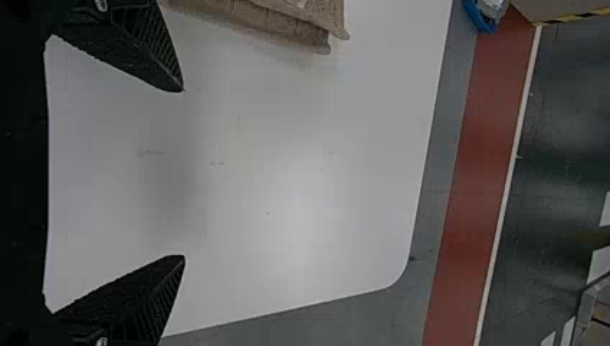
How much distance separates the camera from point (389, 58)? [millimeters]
Its depth is about 336 mm.
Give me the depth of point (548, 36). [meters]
Its depth is about 2.618 m.
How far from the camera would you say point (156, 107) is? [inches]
It's about 8.5 in away.
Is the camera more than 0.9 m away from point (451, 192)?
yep
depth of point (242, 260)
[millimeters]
About 273 mm.
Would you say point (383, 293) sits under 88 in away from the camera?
yep
